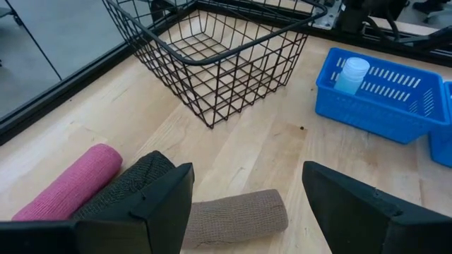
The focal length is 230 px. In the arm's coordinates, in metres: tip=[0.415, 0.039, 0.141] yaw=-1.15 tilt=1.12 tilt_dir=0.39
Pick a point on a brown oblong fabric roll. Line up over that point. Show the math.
Brown oblong fabric roll: pixel (236, 216)
Where the gripper would land: below the image
Error right in the image ≈ 0.005 m
Error up in the image ≈ 0.025 m
Image right, in the arm's axes = (cos(yaw), sin(yaw)) = (cos(-1.15), sin(-1.15)) = (0.408, -0.913)
Image up, in the arm's axes = (-sin(yaw), cos(yaw)) = (0.913, 0.408)
Move = error right × image right + error up × image up = 0.005 × (0.408, -0.913) + 0.025 × (0.913, 0.408) = (0.025, 0.006) m
New position = tip + move = (0.415, 0.039) + (0.025, 0.006) = (0.440, 0.045) m
Distance to move = √(0.025² + 0.006²) = 0.026 m
Lined up to begin with (within 0.02 m)? 0.026 ≥ 0.02, so no
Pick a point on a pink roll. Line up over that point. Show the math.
Pink roll: pixel (67, 185)
Where the gripper would land: below the image
Error right in the image ≈ -0.157 m
Error up in the image ≈ 0.050 m
Image right, in the arm's axes = (cos(yaw), sin(yaw)) = (cos(-1.15), sin(-1.15)) = (0.408, -0.913)
Image up, in the arm's axes = (-sin(yaw), cos(yaw)) = (0.913, 0.408)
Move = error right × image right + error up × image up = -0.157 × (0.408, -0.913) + 0.050 × (0.913, 0.408) = (-0.018, 0.164) m
New position = tip + move = (0.415, 0.039) + (-0.018, 0.164) = (0.397, 0.203) m
Distance to move = √((-0.018)² + 0.164²) = 0.165 m
Lined up to begin with (within 0.02 m)? 0.165 ≥ 0.02, so no
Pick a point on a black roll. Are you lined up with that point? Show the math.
Black roll: pixel (124, 184)
Where the gripper would land: below the image
Error right in the image ≈ -0.106 m
Error up in the image ≈ 0.055 m
Image right, in the arm's axes = (cos(yaw), sin(yaw)) = (cos(-1.15), sin(-1.15)) = (0.408, -0.913)
Image up, in the arm's axes = (-sin(yaw), cos(yaw)) = (0.913, 0.408)
Move = error right × image right + error up × image up = -0.106 × (0.408, -0.913) + 0.055 × (0.913, 0.408) = (0.007, 0.119) m
New position = tip + move = (0.415, 0.039) + (0.007, 0.119) = (0.422, 0.158) m
Distance to move = √(0.007² + 0.119²) = 0.119 m
Lined up (within 0.02 m)? 0.119 ≥ 0.02, so no
